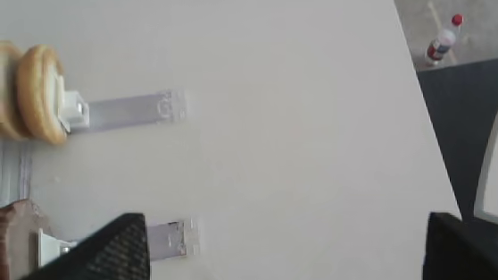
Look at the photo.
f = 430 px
Q1. Relative to the gripper, is the meat patties @ column 18, row 237 on the left?
A1. yes

Q2. How much farther forward along the gripper's pointing direction is the meat patties @ column 18, row 237 than the fingertips?
A2. 202 millimeters in the pointing direction.

